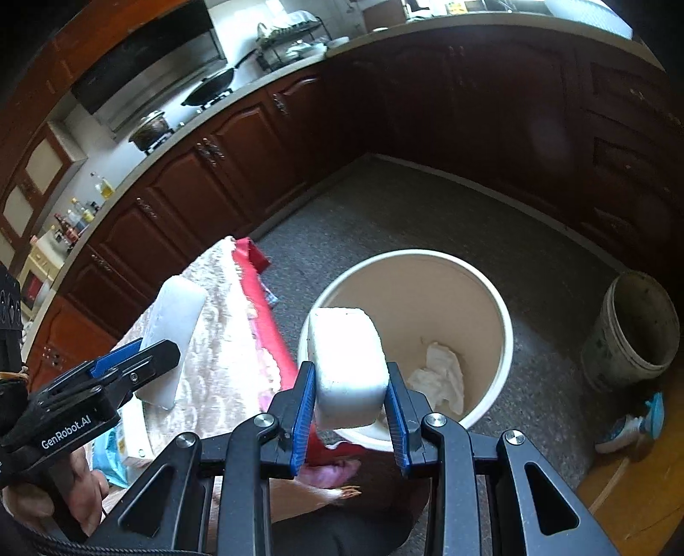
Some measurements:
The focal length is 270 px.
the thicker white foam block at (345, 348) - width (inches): 1.2
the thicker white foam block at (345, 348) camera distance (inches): 4.8
